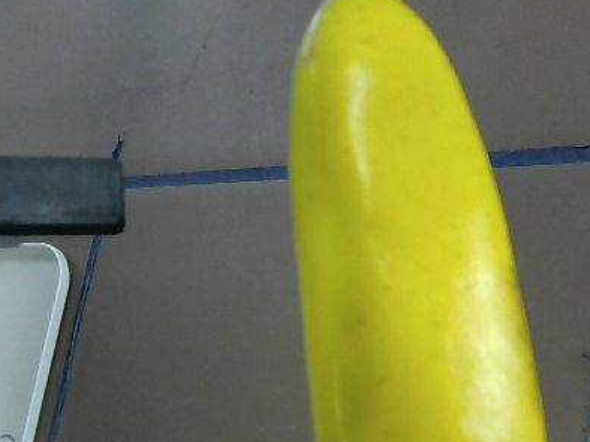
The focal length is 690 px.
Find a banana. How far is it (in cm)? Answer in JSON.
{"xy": [427, 406], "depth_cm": 10.8}
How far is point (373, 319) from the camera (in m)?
0.112
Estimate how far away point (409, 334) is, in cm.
11.0
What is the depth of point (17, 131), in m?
0.647
